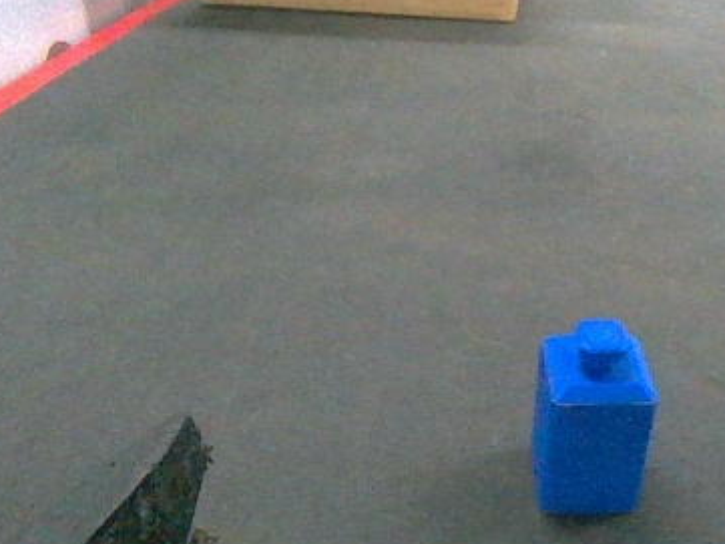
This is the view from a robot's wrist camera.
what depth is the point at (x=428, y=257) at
about 57 cm
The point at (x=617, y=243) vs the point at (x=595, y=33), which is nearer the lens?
the point at (x=617, y=243)
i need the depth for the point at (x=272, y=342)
about 50 cm
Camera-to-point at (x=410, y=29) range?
about 111 cm
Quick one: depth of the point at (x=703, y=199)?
about 64 cm
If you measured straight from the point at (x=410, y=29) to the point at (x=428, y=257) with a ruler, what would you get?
about 63 cm
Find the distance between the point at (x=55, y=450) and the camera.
about 43 cm
